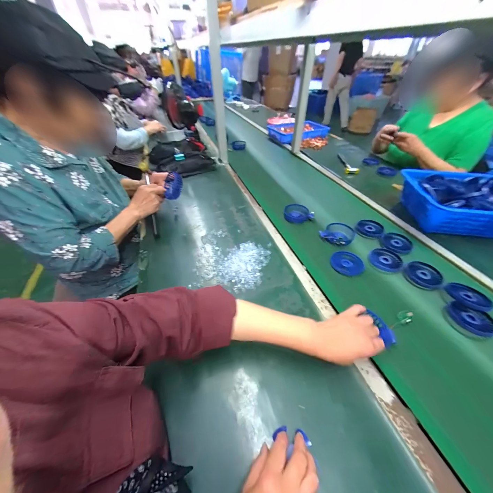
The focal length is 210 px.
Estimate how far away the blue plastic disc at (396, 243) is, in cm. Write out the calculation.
Edges: (380, 237), (411, 250)
True span ≈ 10.7 cm
Span in the image = sqrt((411 - 380)^2 + (250 - 237)^2) = 34 px
Depth = focal length * true span / span in the image = 210 * 10.7 / 34 = 66.1 cm
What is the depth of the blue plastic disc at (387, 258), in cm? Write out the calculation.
Edges: (369, 253), (401, 268)
True span ≈ 10.6 cm
Span in the image = sqrt((401 - 369)^2 + (268 - 253)^2) = 35 px
Depth = focal length * true span / span in the image = 210 * 10.6 / 35 = 63.6 cm
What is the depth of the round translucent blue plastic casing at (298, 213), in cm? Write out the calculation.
Edges: (283, 213), (313, 213)
True span ≈ 11.1 cm
Span in the image = 313 - 283 = 30 px
Depth = focal length * true span / span in the image = 210 * 11.1 / 30 = 77.7 cm
